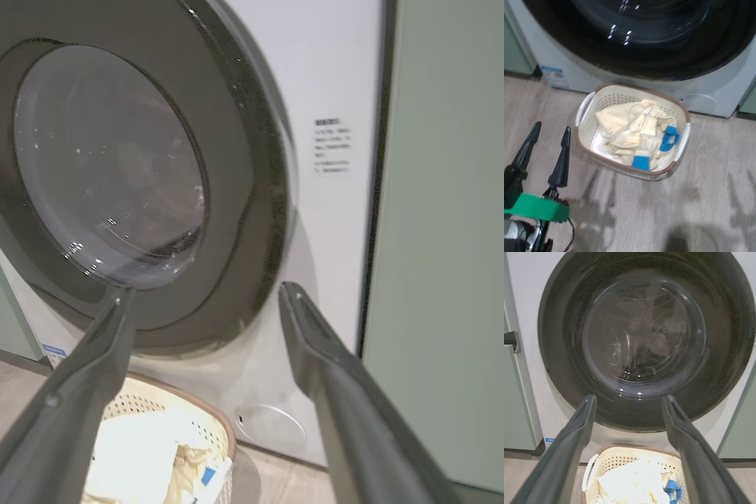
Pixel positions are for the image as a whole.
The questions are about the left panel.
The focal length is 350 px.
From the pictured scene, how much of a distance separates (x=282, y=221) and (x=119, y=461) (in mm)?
401

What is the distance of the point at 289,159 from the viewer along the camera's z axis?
322mm

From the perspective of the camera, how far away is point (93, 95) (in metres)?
0.367

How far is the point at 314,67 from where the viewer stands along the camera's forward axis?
0.911ft

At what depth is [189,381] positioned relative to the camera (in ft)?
1.729

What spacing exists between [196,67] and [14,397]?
831 millimetres

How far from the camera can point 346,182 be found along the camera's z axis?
31.5 centimetres

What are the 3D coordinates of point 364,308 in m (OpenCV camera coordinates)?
(0.117, 0.061, 0.379)

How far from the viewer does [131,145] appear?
38.4 cm

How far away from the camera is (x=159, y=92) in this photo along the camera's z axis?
30.9 cm

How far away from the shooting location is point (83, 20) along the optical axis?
11.54 inches

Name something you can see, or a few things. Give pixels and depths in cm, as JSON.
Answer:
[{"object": "basket", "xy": [155, 406], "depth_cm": 54.5}, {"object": "door", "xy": [114, 176], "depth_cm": 41.5}]

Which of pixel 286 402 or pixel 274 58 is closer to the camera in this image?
pixel 274 58

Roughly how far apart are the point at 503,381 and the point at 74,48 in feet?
1.843

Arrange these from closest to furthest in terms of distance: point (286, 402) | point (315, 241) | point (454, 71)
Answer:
point (454, 71), point (315, 241), point (286, 402)

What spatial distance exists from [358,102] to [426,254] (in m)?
0.148

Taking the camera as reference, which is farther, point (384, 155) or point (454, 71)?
point (384, 155)

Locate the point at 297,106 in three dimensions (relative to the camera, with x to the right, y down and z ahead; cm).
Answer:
(3.8, -12.3, 29.5)
